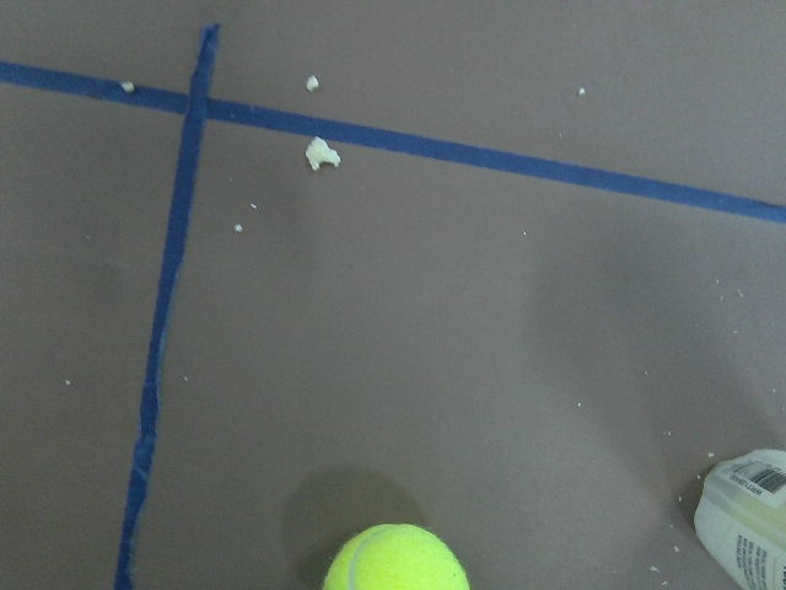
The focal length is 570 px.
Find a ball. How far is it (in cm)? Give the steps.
Pixel: (435, 566)
Edge pixels: (337, 556), (453, 556)
Size in pixels = 453 − 337 = 116 px
True size ≈ 5.6 cm
Distance = focal length × true size / size in pixels = 570 × 5.6 / 116 = 27.5 cm
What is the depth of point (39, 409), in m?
0.274
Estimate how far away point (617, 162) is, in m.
0.298
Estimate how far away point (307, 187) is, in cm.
28.1
